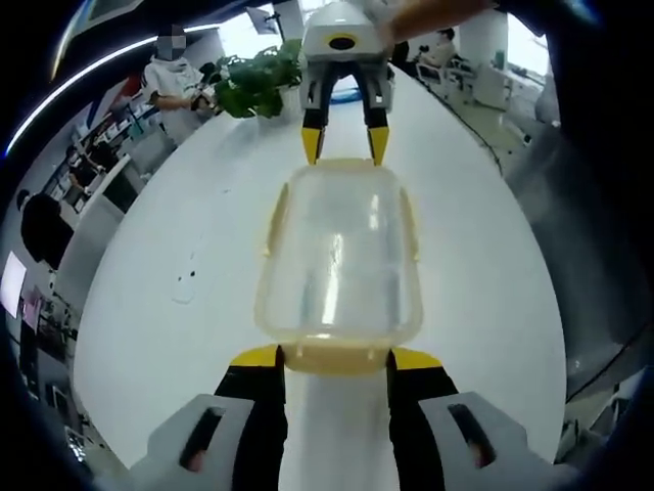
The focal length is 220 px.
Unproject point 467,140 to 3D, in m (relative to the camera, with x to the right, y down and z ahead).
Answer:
(0.338, -0.262, 0.421)

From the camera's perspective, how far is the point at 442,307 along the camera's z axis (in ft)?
0.75

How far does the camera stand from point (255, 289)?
28.0 centimetres

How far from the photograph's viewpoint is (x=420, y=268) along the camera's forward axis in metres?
0.26

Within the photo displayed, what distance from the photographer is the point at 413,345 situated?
0.21m

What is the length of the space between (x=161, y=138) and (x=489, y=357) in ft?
9.43

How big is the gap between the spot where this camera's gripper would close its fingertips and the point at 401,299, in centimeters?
9.7

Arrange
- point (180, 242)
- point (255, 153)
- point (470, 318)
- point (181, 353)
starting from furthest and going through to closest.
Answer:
point (255, 153) > point (180, 242) > point (181, 353) > point (470, 318)

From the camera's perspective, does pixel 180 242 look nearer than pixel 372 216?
No

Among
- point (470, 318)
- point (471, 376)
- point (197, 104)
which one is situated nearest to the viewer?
point (471, 376)

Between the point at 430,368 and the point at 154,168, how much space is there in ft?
8.41

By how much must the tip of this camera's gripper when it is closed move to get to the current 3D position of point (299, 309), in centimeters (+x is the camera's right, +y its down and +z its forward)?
(-2.9, 1.1, 7.4)

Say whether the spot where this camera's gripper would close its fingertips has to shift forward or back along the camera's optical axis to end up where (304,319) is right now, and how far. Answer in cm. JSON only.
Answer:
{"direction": "forward", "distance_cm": 6.8}

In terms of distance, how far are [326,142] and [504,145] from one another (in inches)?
98.11

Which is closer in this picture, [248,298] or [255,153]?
[248,298]

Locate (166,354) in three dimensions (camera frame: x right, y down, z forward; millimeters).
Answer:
(-267, 175, 234)

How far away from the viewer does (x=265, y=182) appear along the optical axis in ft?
1.39

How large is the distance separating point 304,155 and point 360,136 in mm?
146

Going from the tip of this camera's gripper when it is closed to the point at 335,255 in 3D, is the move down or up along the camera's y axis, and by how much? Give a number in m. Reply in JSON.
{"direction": "up", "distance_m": 0.040}

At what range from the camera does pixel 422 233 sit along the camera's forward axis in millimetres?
291

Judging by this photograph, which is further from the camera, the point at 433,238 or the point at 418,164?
the point at 418,164

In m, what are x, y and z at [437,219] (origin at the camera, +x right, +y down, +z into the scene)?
(0.159, -0.039, 0.301)

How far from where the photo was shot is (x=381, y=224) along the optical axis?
0.24 meters

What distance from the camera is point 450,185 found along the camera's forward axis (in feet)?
1.11

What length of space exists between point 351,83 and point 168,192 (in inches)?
36.05

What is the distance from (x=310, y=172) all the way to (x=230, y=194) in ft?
0.94

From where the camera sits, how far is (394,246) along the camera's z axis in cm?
22.7
